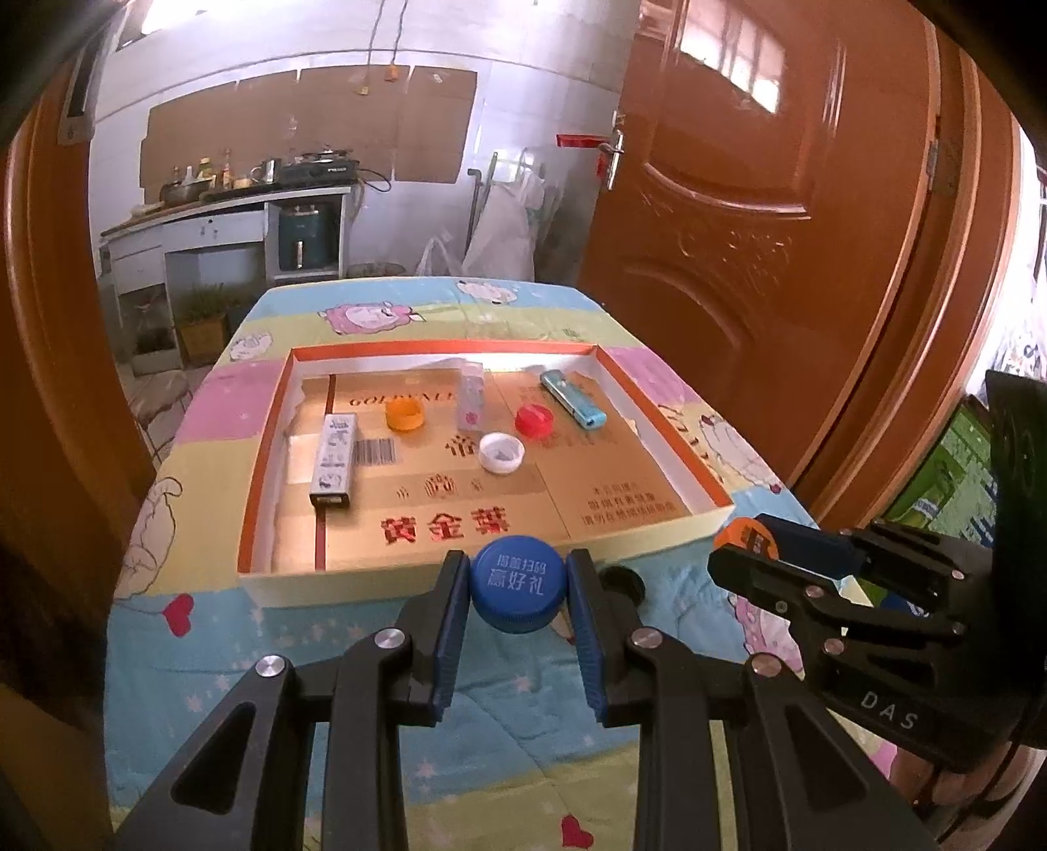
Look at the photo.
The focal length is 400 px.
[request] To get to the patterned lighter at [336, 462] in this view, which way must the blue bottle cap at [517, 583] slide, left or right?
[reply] Left.
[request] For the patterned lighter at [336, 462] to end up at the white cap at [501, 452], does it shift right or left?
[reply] Right.
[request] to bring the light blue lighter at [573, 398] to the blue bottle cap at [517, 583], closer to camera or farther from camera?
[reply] Closer.
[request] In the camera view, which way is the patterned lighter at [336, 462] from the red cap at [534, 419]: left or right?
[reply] Left.
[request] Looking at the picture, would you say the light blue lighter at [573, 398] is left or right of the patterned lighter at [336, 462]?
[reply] Right.
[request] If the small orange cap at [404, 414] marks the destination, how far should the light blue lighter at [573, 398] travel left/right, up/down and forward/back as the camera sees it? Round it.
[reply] Left: 5 inches / down: 1 inch / back: 2 inches.
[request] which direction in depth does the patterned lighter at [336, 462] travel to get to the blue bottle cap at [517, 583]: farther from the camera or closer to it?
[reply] Closer.
